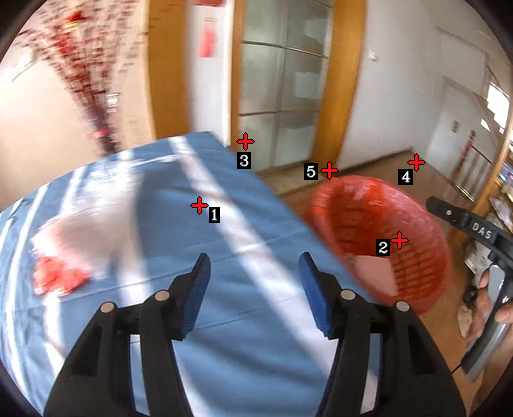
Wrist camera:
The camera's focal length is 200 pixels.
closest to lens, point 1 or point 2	point 1
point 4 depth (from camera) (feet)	8.1
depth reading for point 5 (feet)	5.5
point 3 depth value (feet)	4.5
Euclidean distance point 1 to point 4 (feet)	12.2
